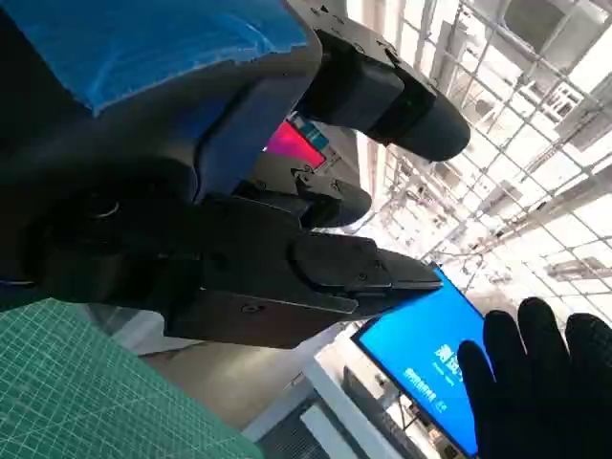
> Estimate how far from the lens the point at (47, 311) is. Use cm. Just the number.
36.9
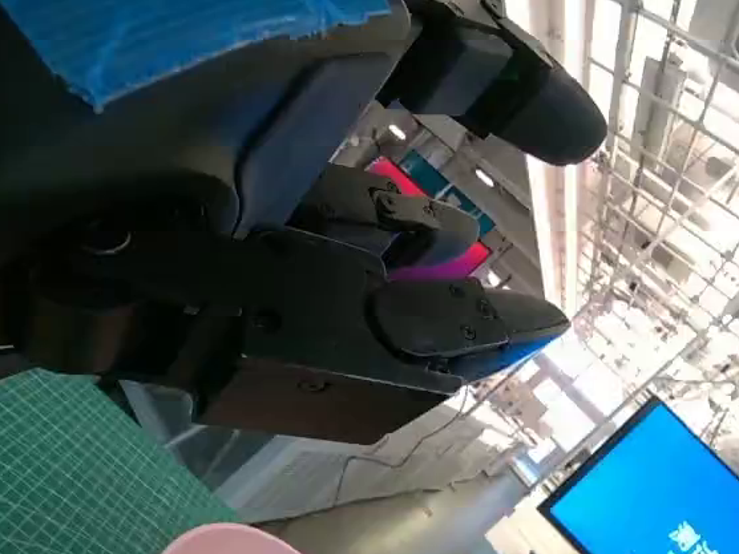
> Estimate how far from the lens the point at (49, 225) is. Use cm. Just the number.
5.7
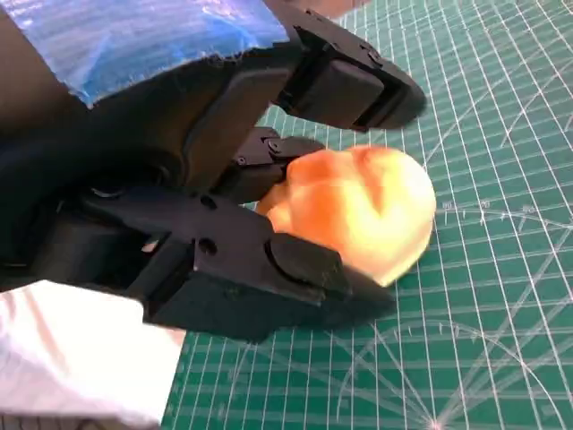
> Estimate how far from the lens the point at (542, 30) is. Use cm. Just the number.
19.3
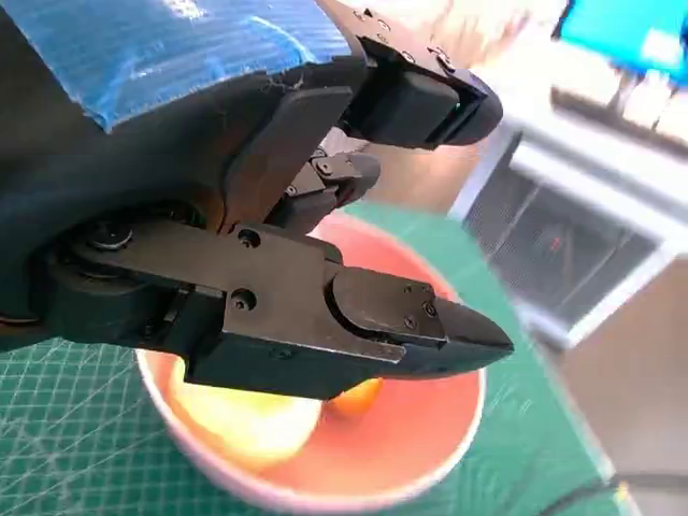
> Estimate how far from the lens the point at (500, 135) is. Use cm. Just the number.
104.2
